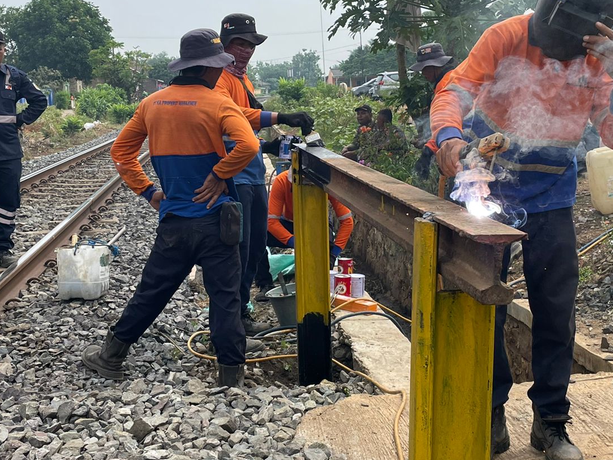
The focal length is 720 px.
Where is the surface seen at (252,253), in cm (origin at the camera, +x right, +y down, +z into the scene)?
(-40, 18, 534)

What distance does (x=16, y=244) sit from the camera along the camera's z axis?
755 centimetres

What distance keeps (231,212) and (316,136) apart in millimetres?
883

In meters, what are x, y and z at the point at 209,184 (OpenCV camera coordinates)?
(-0.55, -0.26, 4.01)

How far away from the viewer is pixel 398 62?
10.4m

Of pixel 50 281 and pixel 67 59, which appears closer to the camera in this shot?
pixel 50 281

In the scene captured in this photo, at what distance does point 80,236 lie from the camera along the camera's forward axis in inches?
321

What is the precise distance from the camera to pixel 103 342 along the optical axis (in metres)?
4.53

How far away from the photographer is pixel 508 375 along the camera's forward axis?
2.96 m

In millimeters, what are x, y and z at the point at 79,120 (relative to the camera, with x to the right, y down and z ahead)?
(-8840, -4285, 27567)

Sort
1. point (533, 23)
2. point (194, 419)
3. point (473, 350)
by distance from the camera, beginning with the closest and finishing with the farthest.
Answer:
point (473, 350)
point (533, 23)
point (194, 419)

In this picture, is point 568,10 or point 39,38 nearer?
point 568,10

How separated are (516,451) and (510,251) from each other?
33.3 inches

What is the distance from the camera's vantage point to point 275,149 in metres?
5.72

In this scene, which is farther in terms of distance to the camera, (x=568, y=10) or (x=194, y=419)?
(x=194, y=419)

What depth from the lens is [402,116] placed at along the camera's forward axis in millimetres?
9635

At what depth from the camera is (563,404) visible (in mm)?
2950

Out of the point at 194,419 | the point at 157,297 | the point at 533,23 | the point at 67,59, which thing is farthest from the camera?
the point at 67,59

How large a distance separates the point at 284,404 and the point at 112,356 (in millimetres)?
1138

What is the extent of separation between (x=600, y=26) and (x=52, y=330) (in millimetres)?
4069

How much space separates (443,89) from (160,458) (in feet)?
6.31

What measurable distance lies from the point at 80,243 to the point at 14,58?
226 ft

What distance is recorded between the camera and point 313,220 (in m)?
4.26
